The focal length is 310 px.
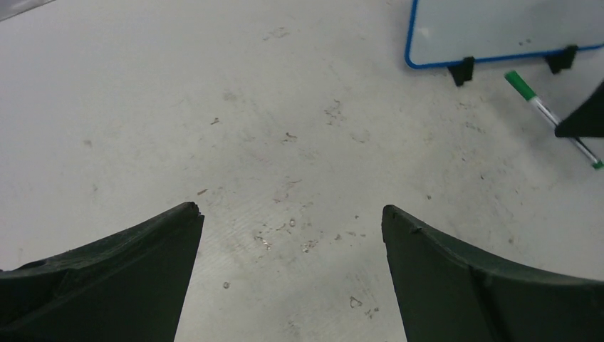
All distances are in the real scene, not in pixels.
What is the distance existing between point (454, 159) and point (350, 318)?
0.234 m

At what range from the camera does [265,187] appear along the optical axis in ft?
1.213

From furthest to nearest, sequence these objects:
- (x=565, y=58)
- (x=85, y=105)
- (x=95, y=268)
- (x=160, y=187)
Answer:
(x=565, y=58), (x=85, y=105), (x=160, y=187), (x=95, y=268)

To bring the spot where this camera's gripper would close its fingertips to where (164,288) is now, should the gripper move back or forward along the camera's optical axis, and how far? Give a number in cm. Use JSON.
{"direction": "back", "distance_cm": 4.0}

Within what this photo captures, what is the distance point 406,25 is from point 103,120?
0.435m

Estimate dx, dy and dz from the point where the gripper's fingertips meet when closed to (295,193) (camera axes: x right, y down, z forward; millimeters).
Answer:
(-1, 5, 220)

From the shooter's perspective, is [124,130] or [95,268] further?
[124,130]

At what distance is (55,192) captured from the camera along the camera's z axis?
354mm

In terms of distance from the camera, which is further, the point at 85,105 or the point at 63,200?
the point at 85,105

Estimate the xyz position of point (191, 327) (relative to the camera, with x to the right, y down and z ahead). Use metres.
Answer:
(-0.114, 0.161, 0.323)

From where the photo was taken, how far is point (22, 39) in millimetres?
408

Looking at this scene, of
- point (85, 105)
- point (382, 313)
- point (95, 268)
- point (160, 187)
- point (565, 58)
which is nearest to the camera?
point (95, 268)

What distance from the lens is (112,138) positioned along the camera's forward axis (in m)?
0.377

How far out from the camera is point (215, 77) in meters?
0.408

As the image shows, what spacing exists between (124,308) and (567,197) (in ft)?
1.612

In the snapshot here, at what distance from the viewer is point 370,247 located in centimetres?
35.6

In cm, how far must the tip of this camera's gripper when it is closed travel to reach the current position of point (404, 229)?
5.6

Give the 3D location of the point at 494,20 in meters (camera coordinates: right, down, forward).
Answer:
(0.242, -0.192, 0.379)

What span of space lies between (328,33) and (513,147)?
294mm

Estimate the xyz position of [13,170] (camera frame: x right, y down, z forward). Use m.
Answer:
(-0.337, -0.005, 0.359)

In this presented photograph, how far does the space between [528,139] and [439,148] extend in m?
0.127

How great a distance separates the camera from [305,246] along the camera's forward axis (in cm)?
35.3

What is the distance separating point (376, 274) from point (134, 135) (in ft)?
1.095

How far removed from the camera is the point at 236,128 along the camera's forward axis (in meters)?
0.389

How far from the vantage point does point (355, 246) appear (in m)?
0.355

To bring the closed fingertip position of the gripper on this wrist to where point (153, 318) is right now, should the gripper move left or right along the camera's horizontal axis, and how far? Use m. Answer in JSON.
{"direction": "left", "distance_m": 0.044}
